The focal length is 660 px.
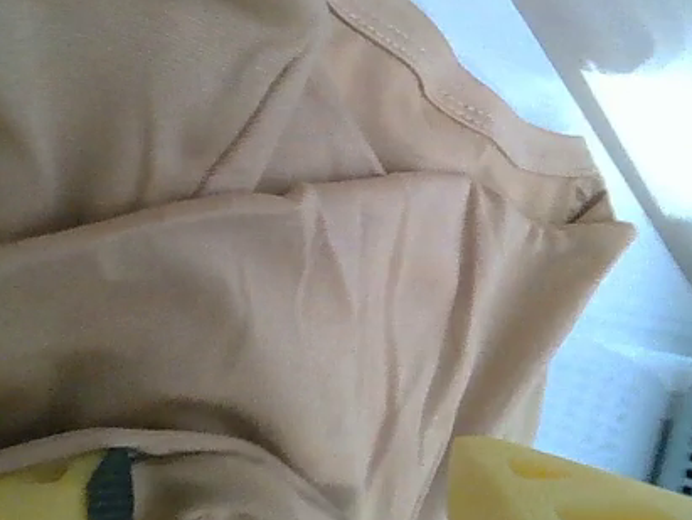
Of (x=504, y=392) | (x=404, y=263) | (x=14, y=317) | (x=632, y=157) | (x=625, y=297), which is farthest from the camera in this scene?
(x=625, y=297)

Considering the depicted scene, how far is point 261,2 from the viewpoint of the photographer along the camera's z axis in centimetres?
11.3

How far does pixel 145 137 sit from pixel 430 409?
110 mm

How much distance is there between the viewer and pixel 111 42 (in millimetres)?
91

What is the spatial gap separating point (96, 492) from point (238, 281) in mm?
43

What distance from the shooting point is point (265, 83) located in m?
0.116

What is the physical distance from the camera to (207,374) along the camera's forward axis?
0.111 m

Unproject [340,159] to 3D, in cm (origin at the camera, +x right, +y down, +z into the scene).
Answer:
(-0.1, -2.1, 13.8)

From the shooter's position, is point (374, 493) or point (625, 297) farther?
point (625, 297)

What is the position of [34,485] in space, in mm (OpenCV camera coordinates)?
(-36, 26, 74)

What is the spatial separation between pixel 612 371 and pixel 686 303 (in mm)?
149

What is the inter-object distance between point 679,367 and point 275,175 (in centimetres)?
41.4

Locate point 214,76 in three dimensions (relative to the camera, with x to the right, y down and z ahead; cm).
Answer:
(-2.2, -3.1, 10.7)

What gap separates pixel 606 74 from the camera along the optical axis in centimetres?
23.2

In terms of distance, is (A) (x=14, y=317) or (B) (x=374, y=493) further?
(B) (x=374, y=493)

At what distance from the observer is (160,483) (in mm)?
106

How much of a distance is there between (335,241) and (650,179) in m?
0.227

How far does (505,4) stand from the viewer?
0.187m

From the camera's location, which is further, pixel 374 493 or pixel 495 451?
pixel 374 493

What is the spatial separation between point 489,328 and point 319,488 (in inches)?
3.23

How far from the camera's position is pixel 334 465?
14.1cm

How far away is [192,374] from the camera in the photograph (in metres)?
0.109

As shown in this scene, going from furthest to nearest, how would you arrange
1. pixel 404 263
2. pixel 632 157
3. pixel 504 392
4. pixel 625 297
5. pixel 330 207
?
pixel 625 297 > pixel 632 157 > pixel 504 392 > pixel 404 263 > pixel 330 207
